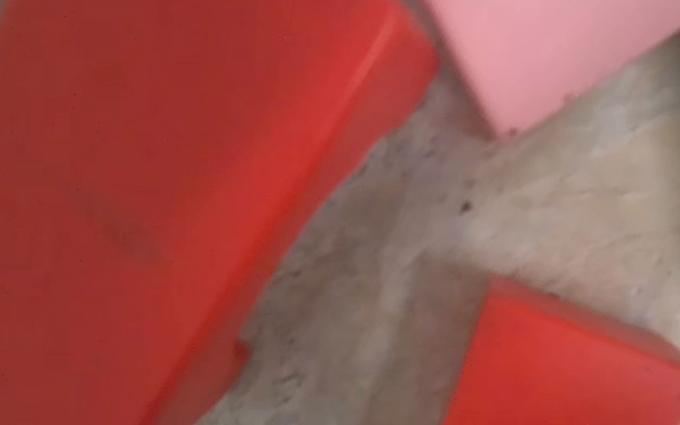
| the surface at (253,417) camera range (mm) | 91 |
| direct distance the surface at (360,260)–the surface at (379,270) (mm) | 3 |
| distance camera to the surface at (373,190) (mm) | 81 |
| viewer distance to the surface at (622,224) (mm) | 72 |
| the surface at (360,260) camera distance (mm) | 83 |
| the surface at (373,190) to the surface at (253,417) straight line (mm) | 39 |
